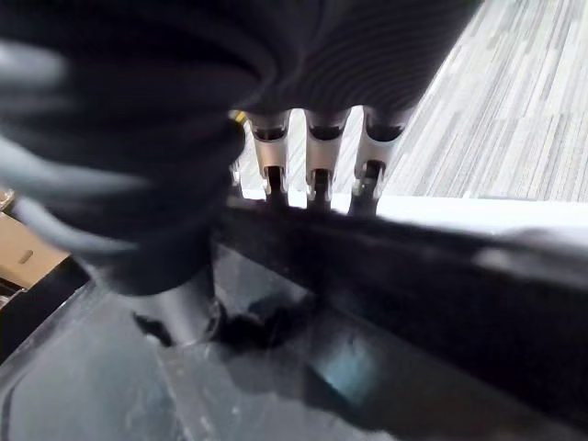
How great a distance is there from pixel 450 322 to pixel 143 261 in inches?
3.55

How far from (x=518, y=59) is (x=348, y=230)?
108.4 centimetres

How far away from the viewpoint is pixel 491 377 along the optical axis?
82mm

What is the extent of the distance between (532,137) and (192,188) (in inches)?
35.01

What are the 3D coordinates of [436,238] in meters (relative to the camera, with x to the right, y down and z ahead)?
(0.047, 0.001, 0.086)

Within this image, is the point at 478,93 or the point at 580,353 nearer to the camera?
the point at 580,353

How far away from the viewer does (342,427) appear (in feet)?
0.28

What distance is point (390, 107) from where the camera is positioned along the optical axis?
0.296 feet

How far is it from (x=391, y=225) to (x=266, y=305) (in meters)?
0.06

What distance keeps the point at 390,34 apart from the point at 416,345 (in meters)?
0.09

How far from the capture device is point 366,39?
6.4cm

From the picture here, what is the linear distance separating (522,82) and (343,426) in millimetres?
1038

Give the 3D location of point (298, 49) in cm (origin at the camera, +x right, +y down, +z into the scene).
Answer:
(0.4, -4.0, 6.2)

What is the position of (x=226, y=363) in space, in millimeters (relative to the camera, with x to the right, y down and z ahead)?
(-21, 49, 111)

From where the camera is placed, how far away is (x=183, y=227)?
0.244 feet

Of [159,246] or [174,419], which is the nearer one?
[159,246]

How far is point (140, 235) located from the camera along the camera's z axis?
7.0cm

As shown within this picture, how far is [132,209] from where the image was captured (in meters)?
0.06

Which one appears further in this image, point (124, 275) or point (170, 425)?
point (170, 425)

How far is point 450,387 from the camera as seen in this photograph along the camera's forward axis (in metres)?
0.09

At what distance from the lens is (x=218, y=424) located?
0.10m

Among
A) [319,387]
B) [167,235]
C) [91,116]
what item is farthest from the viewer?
[319,387]

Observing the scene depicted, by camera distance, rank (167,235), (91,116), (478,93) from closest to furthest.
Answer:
(91,116), (167,235), (478,93)
